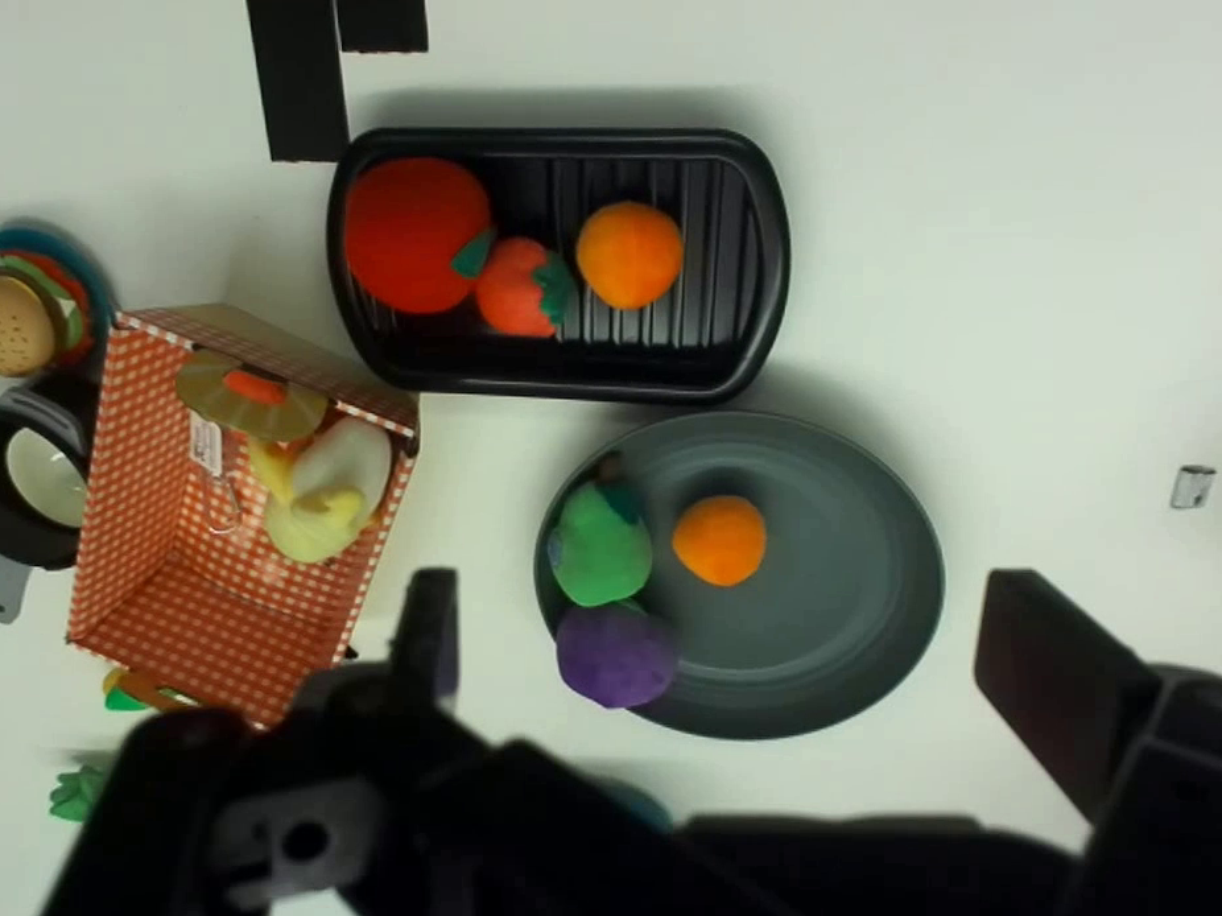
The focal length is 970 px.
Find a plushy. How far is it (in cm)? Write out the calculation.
Pixel: (416, 202)
Edges: (418, 157), (418, 313)
Size in the image = 313 - 157 = 156 px
Actual size ≈ 8.1 cm
Distance from the camera = focal length · actual size / size in the image = 970 · 8.1 / 156 = 50.4 cm
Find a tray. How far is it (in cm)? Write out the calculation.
Pixel: (675, 351)
Edges: (558, 396), (559, 129)
Size in the image = √((559 - 558)² + (396 - 129)²) = 267 px
Actual size ≈ 15.0 cm
Distance from the camera = focal length · actual size / size in the image = 970 · 15.0 / 267 = 54.5 cm
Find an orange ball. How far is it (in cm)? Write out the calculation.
Pixel: (627, 239)
Edges: (593, 215), (666, 289)
Size in the image = √((666 - 593)² + (289 - 215)²) = 104 px
Actual size ≈ 5.6 cm
Distance from the camera = focal length · actual size / size in the image = 970 · 5.6 / 104 = 52.2 cm
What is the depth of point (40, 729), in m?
0.89
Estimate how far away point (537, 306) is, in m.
0.54
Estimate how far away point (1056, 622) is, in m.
0.14
